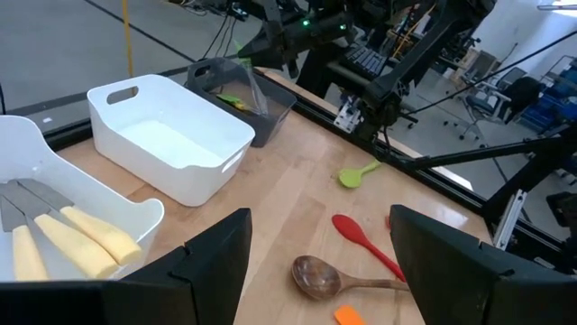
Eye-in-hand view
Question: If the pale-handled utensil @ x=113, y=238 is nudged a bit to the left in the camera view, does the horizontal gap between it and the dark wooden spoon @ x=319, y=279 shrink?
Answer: No

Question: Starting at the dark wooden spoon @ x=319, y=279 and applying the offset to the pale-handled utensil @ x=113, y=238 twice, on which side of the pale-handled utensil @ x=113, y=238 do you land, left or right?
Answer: Left

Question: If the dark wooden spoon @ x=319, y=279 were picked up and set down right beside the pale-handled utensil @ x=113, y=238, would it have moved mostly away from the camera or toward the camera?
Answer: Toward the camera

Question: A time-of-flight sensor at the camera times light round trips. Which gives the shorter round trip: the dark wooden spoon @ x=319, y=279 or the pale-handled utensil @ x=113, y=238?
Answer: The pale-handled utensil

